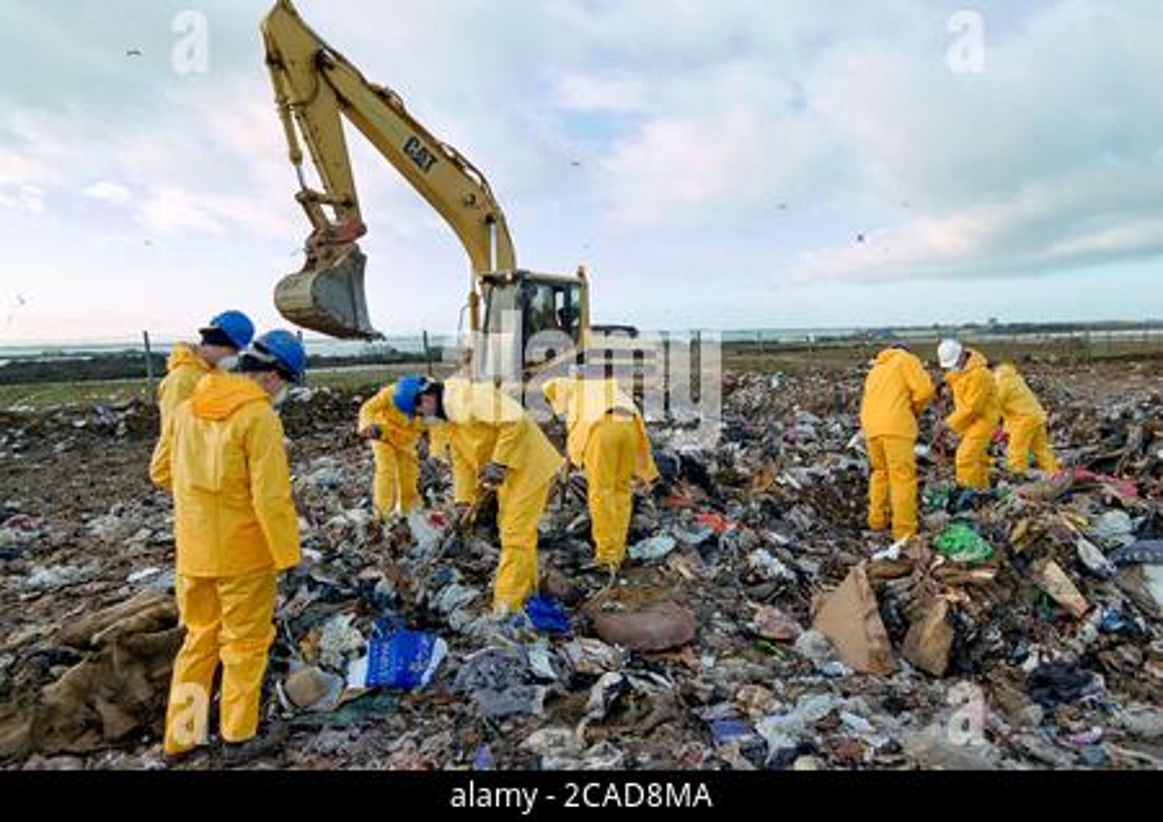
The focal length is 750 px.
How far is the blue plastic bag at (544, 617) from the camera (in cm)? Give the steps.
Edges: (525, 614), (568, 614)
True span ≈ 23.3 cm
Span in the image = 568 - 525 = 43 px
Depth = focal length × true span / span in the image = 750 × 23.3 / 43 = 406.4 cm
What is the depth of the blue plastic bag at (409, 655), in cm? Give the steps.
Edges: (364, 659), (443, 659)
True span ≈ 37.5 cm
Span in the image = 443 - 364 = 79 px
Depth = focal length × true span / span in the image = 750 × 37.5 / 79 = 356.0 cm
